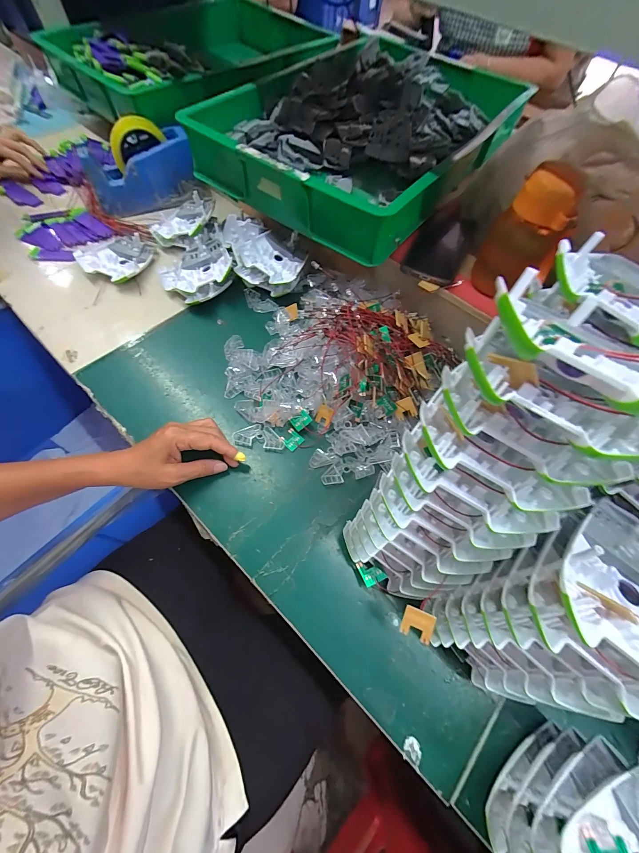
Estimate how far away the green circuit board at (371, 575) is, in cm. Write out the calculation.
Opposite edges: (359, 575), (386, 575)
Physical span ≈ 2.9 cm
Apparent span = 386 - 359 = 27 px
Focal length ≈ 310 px
Depth = focal length · physical span / apparent span = 310 · 2.9 / 27 = 33.3 cm
